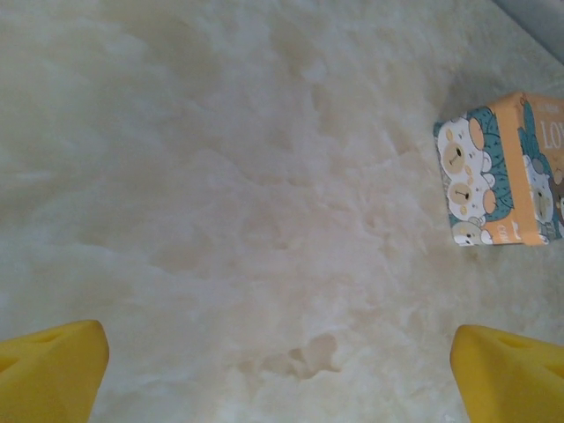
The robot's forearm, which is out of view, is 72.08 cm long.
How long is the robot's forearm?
The robot's forearm is 72.08 cm long.
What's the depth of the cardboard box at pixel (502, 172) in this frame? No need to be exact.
11 inches
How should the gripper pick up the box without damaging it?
Grip it gently on two opposite sides so the box isn't crushed.
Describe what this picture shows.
Two yellow gripper fingers are at the bottom corners above a pale marbled surface, with a small box printed with cartoon animals near the right edge.
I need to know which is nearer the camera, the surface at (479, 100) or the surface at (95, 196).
the surface at (95, 196)
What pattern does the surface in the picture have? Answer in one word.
Marbled
